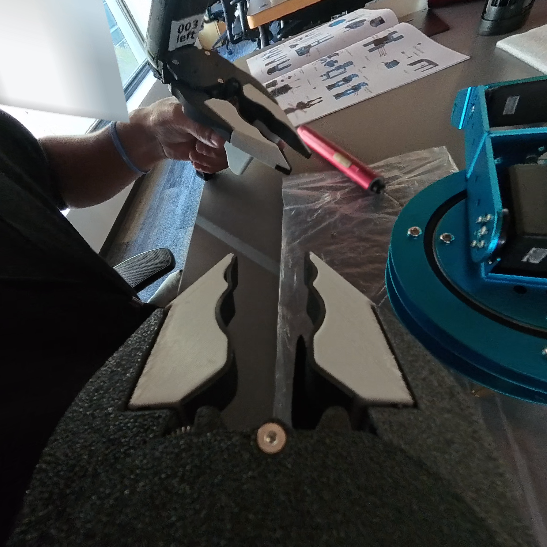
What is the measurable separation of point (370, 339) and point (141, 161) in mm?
394

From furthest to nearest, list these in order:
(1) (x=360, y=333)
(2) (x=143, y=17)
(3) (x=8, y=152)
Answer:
(2) (x=143, y=17) > (3) (x=8, y=152) > (1) (x=360, y=333)

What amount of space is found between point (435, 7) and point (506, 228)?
0.642 meters

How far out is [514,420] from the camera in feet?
0.431

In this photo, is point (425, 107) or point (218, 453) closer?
point (218, 453)

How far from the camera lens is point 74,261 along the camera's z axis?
28.5cm

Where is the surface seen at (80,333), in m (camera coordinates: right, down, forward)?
(-0.206, 0.065, 0.263)

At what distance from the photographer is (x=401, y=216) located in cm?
13.8

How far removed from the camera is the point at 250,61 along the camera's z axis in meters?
0.616

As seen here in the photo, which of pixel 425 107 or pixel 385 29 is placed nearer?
pixel 425 107

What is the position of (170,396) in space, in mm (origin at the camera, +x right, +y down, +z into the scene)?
(-26, 32, 63)

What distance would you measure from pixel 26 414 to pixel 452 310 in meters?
0.305

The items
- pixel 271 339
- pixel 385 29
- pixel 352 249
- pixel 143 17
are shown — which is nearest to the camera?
pixel 271 339

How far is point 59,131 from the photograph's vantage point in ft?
5.959

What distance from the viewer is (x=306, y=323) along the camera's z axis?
19.9 cm

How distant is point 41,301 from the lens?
0.240 metres

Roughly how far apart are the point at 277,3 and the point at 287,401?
4.019 feet

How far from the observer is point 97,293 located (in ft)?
0.978

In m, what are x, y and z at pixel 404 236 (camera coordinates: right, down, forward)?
(0.069, -0.019, 0.130)

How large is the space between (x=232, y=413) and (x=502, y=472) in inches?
6.34

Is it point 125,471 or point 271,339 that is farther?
point 271,339

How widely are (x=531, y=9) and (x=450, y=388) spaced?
609 mm

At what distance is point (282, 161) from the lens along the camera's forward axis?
0.808ft
